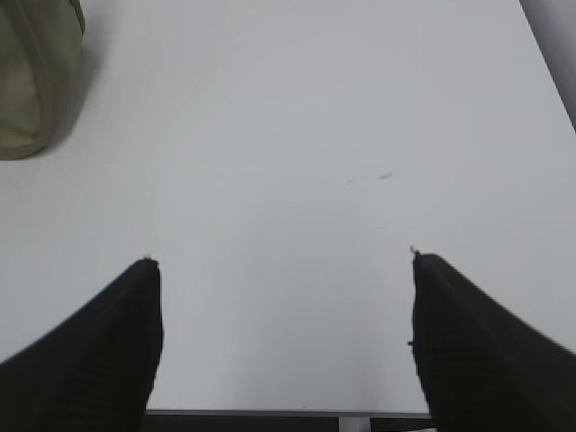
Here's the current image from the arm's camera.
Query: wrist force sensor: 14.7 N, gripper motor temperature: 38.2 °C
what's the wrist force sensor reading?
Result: 14.7 newtons
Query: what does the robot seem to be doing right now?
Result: it's hard to tell, since the gripper looks empty and is just hovering over a mostly bare white surface.
Query: What's the depth of pixel (433, 374) in this frame?
Result: 108 mm
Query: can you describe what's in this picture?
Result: two dark gripper fingers poke in from the bottom over a plain white surface with a few small dark marks, and part of a brownish-olive object shows in the top left corner.
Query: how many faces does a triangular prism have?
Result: five faces
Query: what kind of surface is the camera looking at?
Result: it's a smooth, plain white surface, maybe a tabletop, with a few small dark marks on it.
Query: How far away does the spot @ (13, 61) sit from the point where this was shot?
Result: 385 mm
